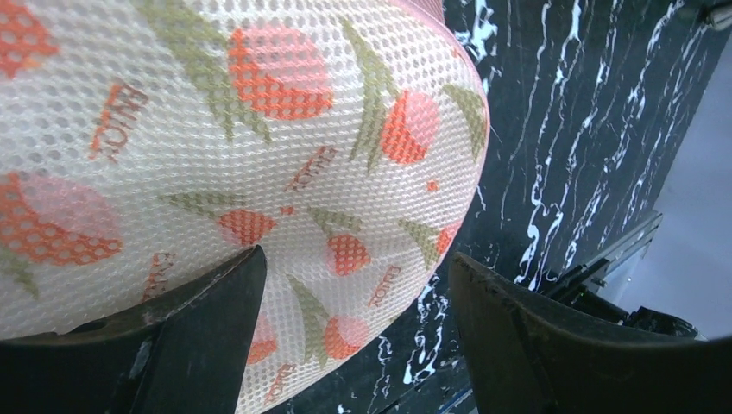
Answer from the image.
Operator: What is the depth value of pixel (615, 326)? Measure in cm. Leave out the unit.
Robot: 7.3
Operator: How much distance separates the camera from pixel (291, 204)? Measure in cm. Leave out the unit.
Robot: 11.9
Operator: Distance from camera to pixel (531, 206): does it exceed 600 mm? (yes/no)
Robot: no
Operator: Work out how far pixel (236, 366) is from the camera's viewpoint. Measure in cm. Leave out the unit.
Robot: 11.7
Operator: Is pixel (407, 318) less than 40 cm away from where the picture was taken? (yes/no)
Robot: yes
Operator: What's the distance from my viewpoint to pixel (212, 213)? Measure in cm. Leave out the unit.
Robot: 10.4
